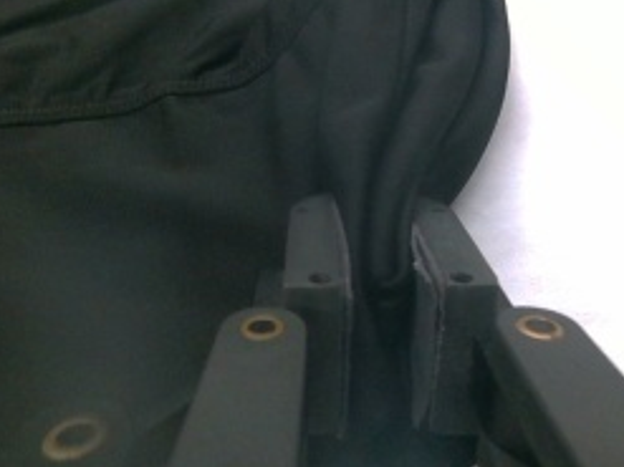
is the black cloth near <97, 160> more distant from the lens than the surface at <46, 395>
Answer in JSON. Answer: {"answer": true}
